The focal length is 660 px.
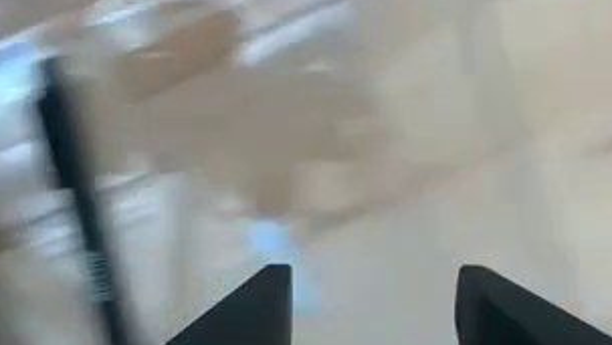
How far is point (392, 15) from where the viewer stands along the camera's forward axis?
0.764ft

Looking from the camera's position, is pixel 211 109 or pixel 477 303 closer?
pixel 477 303

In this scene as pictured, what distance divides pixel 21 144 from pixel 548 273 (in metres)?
0.206

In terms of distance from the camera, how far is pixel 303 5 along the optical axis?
227mm

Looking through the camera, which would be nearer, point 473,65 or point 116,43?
point 116,43

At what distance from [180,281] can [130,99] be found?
2.67 inches

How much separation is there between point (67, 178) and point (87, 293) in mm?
42

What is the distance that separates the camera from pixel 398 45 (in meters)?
0.236

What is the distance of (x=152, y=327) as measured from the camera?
24.2 cm

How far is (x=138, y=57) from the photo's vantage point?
222mm

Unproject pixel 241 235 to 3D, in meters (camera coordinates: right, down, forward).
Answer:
(-0.023, 0.023, 0.240)

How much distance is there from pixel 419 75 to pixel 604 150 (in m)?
0.084

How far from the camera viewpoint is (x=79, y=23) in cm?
21.7

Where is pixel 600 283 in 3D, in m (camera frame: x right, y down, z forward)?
(0.124, 0.047, 0.270)

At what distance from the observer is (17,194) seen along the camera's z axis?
225 millimetres

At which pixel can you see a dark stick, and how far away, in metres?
(85, 228), 0.231 metres

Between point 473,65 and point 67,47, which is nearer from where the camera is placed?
point 67,47

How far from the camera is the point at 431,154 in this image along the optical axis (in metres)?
0.246
